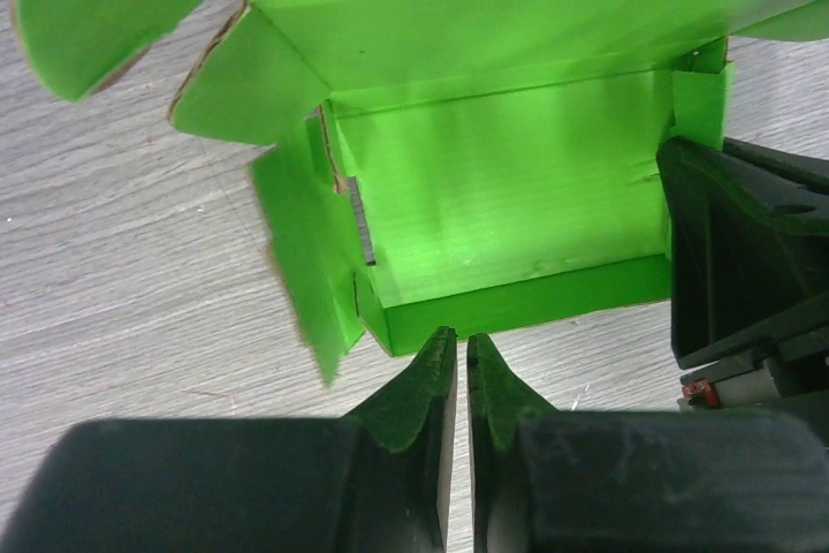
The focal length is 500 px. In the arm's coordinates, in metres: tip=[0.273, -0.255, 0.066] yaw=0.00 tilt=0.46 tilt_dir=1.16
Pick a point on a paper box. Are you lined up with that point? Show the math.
Paper box: pixel (502, 104)
Going straight down, the gripper lands at: (435, 269)
Gap right in the image ≈ 0.024 m
Gap up in the image ≈ 0.062 m
Image right, in the arm's axes = (cos(yaw), sin(yaw)) = (cos(0.00), sin(0.00)) = (1.000, 0.000)
Image up, in the arm's axes = (-sin(yaw), cos(yaw)) = (0.000, 1.000)
Move = gap right × image right + gap up × image up = 0.024 × (1.000, 0.000) + 0.062 × (0.000, 1.000) = (0.024, 0.062) m
Goal = tip + move = (0.273, -0.255) + (0.024, 0.062) = (0.297, -0.193) m
Distance to move = √(0.024² + 0.062²) = 0.066 m
Lined up (within 0.02 m)? 0.066 ≥ 0.02, so no
